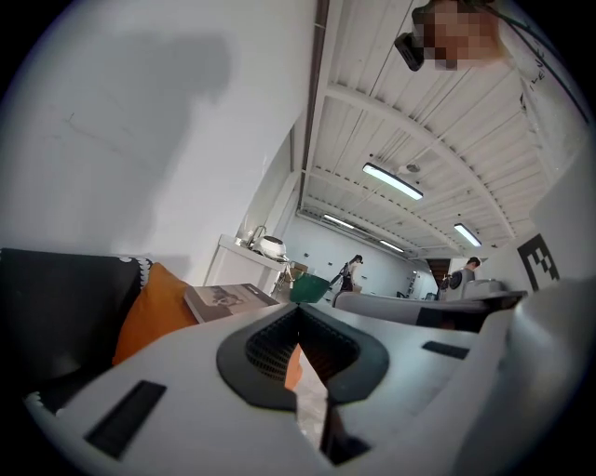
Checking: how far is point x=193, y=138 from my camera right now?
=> 0.420 m
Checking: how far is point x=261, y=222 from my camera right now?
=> 2.528 m
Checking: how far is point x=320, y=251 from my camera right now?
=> 4.523 m
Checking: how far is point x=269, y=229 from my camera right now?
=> 2.990 m
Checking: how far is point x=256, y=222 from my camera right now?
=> 2.225 m
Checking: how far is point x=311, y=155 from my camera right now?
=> 2.564 m
